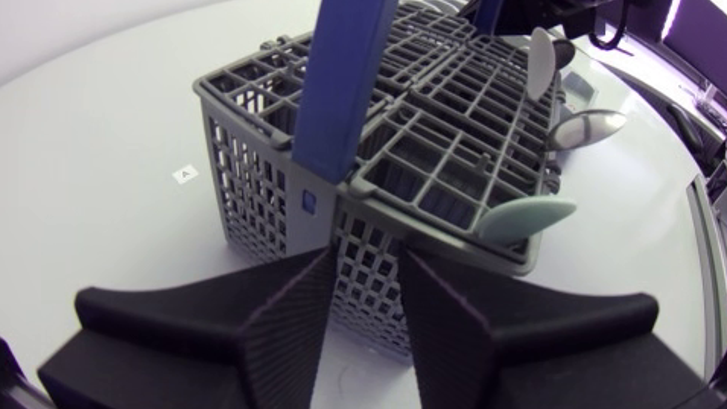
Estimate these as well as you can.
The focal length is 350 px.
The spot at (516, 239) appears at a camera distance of 9.3 centimetres.
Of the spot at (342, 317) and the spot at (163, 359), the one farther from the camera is the spot at (342, 317).
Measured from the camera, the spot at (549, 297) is 5.4 centimetres away.
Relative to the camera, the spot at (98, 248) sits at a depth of 18.7 centimetres.
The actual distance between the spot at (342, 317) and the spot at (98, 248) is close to 17.5 centimetres.
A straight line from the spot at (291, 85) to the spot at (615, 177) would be 42.2 centimetres long.
